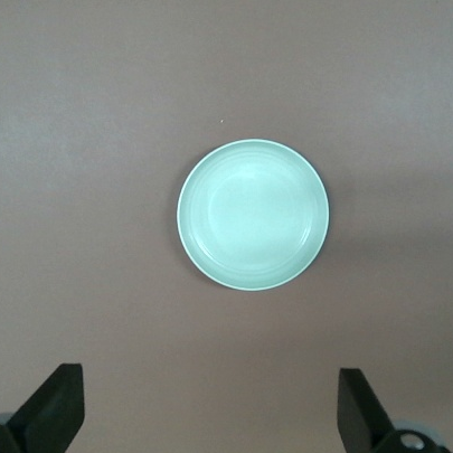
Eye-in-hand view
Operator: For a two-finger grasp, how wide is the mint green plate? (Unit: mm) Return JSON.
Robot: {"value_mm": 184}
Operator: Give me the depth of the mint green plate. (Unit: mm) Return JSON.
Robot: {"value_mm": 536}
